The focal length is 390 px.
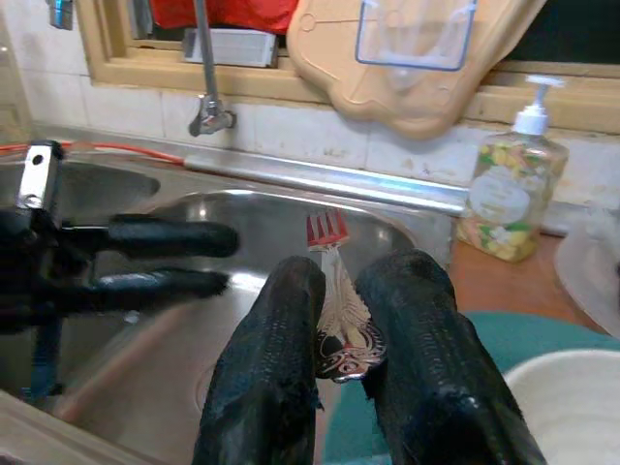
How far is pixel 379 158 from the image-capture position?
56.2 cm

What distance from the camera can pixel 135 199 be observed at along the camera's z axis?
0.647m

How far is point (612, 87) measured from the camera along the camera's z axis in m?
0.460

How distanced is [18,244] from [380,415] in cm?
20.9

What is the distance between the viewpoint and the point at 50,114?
801 mm

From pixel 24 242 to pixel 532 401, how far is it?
0.259 m

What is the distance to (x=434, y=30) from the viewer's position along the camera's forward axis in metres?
0.441

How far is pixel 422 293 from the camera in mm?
73

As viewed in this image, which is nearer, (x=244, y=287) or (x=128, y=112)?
(x=244, y=287)

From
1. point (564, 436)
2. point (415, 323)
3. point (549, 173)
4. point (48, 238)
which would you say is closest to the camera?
point (415, 323)

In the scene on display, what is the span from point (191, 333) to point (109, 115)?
0.480 meters

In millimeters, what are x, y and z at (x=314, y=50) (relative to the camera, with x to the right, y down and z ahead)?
(7, -247, 536)

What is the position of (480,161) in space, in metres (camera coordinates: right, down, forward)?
(0.181, -0.071, 0.407)

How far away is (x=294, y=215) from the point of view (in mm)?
541

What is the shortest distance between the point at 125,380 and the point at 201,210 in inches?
9.29

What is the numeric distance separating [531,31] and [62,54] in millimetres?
792

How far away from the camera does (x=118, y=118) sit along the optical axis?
73.6 centimetres

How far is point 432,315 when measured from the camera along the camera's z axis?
0.219ft

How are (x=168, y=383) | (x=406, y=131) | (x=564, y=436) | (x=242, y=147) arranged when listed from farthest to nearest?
1. (x=242, y=147)
2. (x=406, y=131)
3. (x=168, y=383)
4. (x=564, y=436)

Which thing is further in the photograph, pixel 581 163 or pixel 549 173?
pixel 581 163

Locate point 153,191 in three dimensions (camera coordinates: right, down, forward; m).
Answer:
(-0.234, -0.057, 0.585)

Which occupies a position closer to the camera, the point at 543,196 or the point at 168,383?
the point at 543,196

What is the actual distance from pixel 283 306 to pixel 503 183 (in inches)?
14.99
